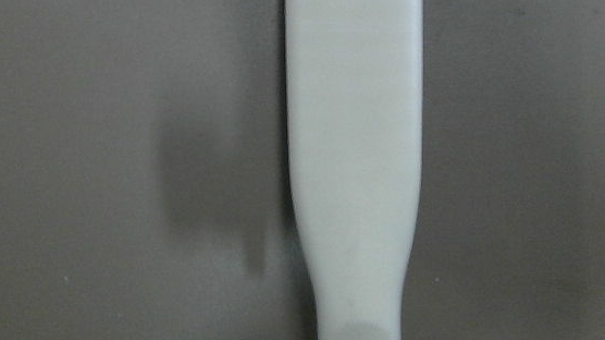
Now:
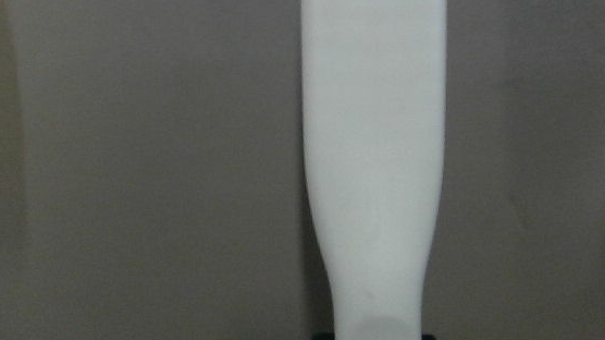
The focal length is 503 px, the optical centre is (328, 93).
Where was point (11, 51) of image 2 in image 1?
out of view
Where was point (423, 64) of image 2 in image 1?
moved
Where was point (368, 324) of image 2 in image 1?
moved
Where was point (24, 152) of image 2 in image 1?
out of view
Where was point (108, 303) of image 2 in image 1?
out of view
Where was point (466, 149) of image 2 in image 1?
out of view
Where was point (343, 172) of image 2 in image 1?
moved
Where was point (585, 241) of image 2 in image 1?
out of view
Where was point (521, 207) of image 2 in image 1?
out of view
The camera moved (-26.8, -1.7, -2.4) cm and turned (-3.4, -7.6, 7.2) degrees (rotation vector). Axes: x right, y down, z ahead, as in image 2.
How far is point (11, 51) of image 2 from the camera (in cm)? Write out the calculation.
Match in image 1: out of view, so can't triangulate
Depth ≈ 27.5 cm
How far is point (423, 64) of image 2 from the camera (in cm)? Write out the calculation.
Match in image 1: it moved, so can't triangulate
Depth ≈ 11.4 cm
